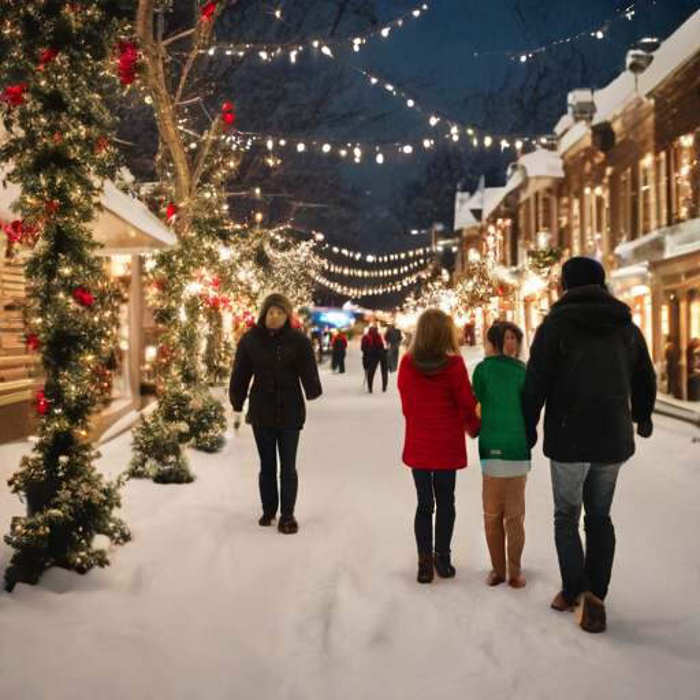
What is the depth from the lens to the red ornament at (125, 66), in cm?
626.6
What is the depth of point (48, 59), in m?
4.910
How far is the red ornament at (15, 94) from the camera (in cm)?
501.2
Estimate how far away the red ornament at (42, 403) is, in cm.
508.2
